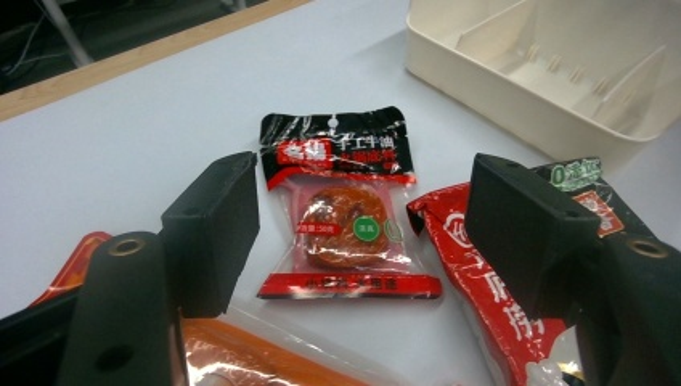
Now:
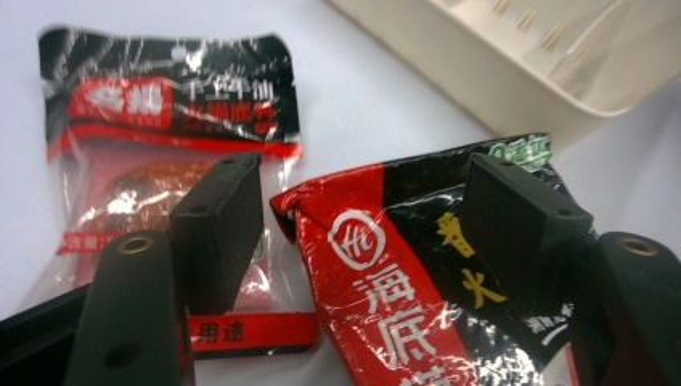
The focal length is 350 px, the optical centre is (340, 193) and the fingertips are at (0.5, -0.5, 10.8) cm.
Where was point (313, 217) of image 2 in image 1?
[435, 215]
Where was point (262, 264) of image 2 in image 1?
[401, 245]
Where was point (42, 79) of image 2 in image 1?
[260, 144]
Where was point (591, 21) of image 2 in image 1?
[626, 73]
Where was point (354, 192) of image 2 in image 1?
[457, 200]
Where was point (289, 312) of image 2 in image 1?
[421, 275]
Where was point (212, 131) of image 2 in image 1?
[357, 168]
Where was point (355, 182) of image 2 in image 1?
[458, 194]
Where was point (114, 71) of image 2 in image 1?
[297, 136]
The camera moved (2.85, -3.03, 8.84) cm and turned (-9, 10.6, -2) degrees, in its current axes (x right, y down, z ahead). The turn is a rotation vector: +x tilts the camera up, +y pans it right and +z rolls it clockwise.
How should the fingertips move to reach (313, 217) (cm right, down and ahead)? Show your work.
Same point in image 1: (435, 215)
Lens distortion: small
Corrected for the turn = (435, 215) rotated by (9, -10.6, 2) degrees = (368, 162)
Shift in x = 368 - 313 = 55 px
Pixels from centre = 368 - 340 = 28 px
Depth = (focal length * move right - pixels from centre * move ahead) / shift = (350 * 2.85 - 28 * 8.84) / 55 = (997.5 - 247.52) / 55 = 749.98 / 55 = 13.6 cm
Right of the camera = (x - centre x) * depth / focal length = (313 - 340) * 13.6 / 350 = -1.0 cm
Down from the camera = (y - centre y) * depth / focal length = (217 - 193) * 13.6 / 350 = 0.9 cm
From the fingertips = (right, down, depth) - fingertips = (-1.0, 0.9, 13.6) - (0.5, -0.5, 10.8) = (-1.5, 1.4, 2.8) cm
Is that point where the fingertips would close? no
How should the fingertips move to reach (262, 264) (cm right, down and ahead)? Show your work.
Same point in image 1: (401, 245)
Lens distortion: small
Corrected for the turn = (401, 245) rotated by (9, -10.6, 2) degrees = (334, 190)
Shift in y = 190 - 264 = -74 px
Pixels from centre = 190 - 193 = -3 px
Depth = (focal length * move down - pixels from centre * move ahead) / shift = (350 * (-3.03) - (-3) * 8.84) / (-74) = (-1060.5 - (-26.52)) / (-74) = -1033.98 / (-74) = 14.0 cm
Right of the camera = (x - centre x) * depth / focal length = (262 - 340) * 14.0 / 350 = -3.1 cm
Down from the camera = (y - centre y) * depth / focal length = (264 - 193) * 14.0 / 350 = 2.8 cm
From the fingertips = (right, down, depth) - fingertips = (-3.1, 2.8, 14.0) - (0.5, -0.5, 10.8) = (-3.6, 3.3, 3.2) cm
Is that point where the fingertips would close? no
